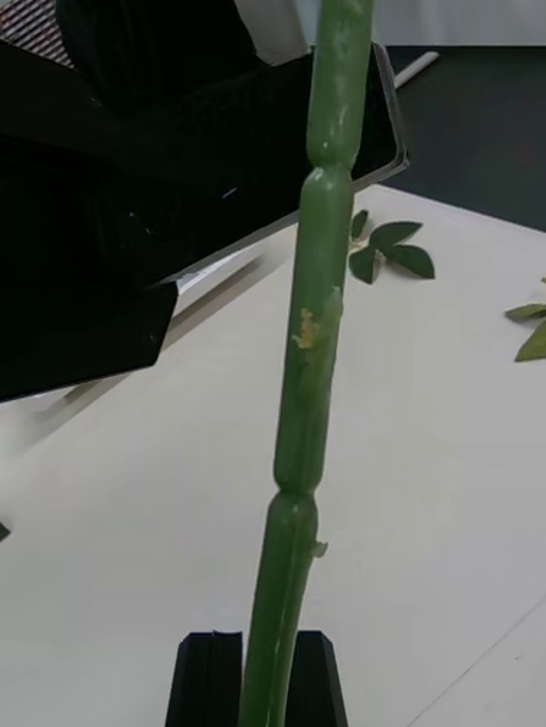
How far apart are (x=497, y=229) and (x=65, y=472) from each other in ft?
1.687

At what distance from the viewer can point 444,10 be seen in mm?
2578

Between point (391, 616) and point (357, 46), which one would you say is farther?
point (391, 616)

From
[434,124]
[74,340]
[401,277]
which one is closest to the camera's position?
[74,340]

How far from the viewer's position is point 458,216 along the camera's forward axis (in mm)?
609

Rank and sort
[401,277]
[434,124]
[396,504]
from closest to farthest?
[396,504] → [401,277] → [434,124]

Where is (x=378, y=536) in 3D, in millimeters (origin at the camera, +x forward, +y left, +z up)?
(405, -74, -123)

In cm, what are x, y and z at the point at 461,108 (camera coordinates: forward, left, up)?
(228.9, -75.0, 101.7)

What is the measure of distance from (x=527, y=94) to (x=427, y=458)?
2191 millimetres

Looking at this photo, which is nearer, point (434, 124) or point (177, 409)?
point (177, 409)

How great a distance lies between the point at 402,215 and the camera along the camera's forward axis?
2.151 ft

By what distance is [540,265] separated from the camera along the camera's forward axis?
513 millimetres

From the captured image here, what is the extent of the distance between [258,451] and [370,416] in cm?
10.4

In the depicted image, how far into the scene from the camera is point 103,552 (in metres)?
0.504

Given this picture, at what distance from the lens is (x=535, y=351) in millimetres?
453

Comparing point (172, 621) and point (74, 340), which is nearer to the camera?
point (74, 340)

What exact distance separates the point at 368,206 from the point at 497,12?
2253 millimetres

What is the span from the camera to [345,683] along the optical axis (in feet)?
1.140

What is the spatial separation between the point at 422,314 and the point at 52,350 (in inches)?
18.76

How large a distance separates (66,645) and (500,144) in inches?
81.63

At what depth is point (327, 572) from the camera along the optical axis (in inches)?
15.83

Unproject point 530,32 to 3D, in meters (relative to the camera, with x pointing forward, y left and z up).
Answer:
(2.321, -1.036, 1.336)

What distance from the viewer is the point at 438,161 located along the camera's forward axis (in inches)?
82.52
